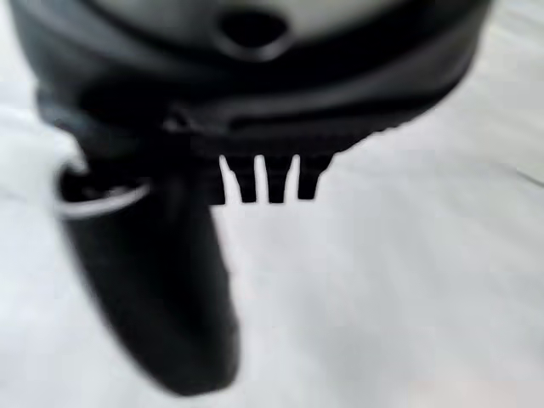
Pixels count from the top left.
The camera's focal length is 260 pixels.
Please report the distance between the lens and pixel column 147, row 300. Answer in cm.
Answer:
6.0 cm
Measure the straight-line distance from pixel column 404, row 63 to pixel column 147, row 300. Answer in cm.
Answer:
7.8 cm
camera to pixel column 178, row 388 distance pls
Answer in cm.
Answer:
7.8 cm
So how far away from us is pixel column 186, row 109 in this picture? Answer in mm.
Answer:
52 mm
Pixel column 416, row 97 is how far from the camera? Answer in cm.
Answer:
7.3 cm
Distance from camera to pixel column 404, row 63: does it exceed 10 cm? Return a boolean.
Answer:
False
